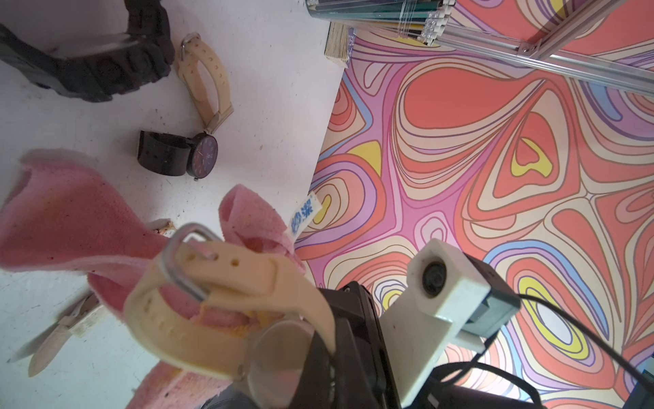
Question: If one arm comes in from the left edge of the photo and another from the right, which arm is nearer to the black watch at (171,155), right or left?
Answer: left

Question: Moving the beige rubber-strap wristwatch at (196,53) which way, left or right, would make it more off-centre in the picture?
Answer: left

